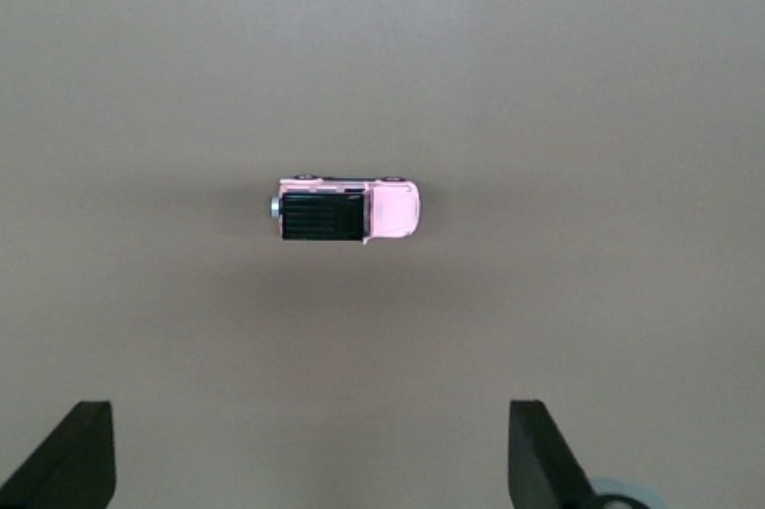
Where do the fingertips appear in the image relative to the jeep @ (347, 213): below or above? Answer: below
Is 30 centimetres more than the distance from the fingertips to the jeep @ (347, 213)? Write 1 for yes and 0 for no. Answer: 0
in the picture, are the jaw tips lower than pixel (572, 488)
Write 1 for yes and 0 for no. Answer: 0
